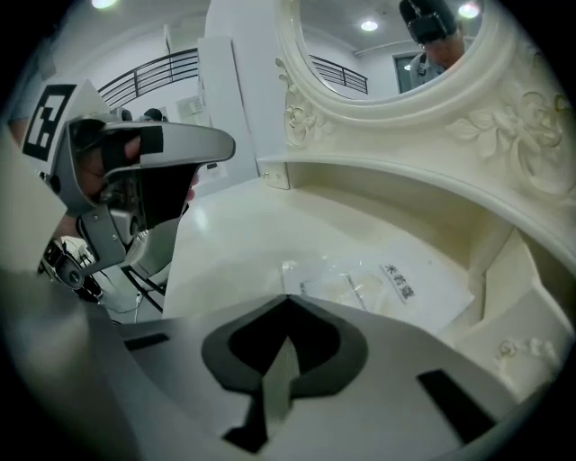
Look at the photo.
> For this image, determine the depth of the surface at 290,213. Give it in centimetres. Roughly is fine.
24 cm
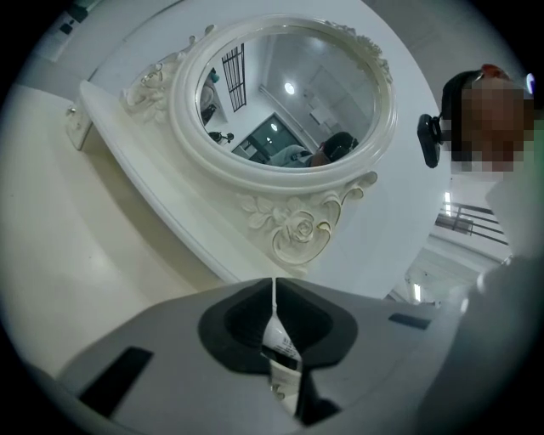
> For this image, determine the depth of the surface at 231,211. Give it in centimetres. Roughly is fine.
24 cm
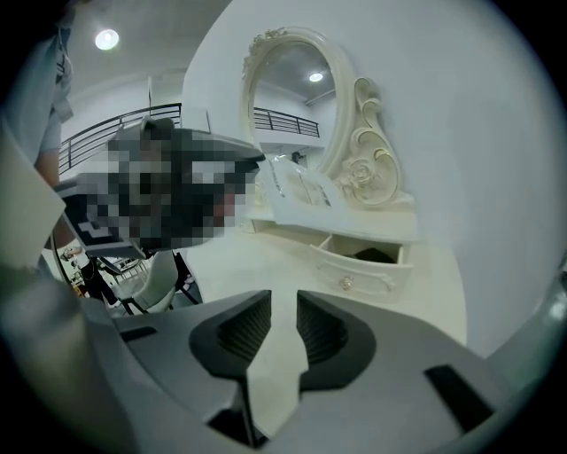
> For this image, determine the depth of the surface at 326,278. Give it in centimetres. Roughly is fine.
22 cm
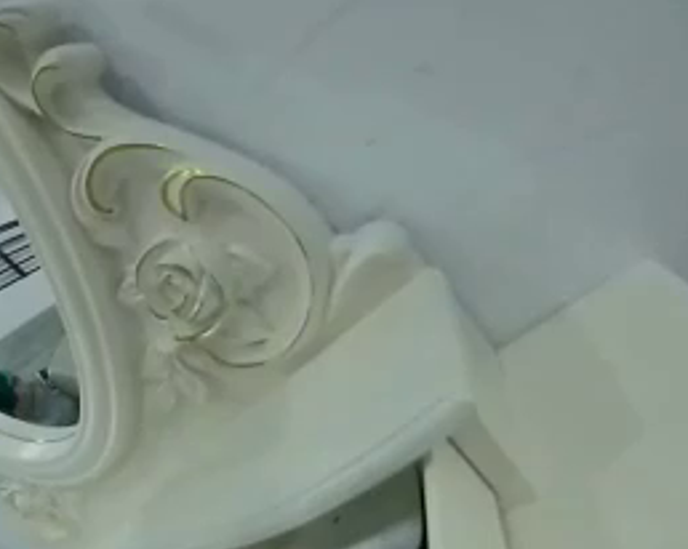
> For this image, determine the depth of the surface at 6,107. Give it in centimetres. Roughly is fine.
21 cm
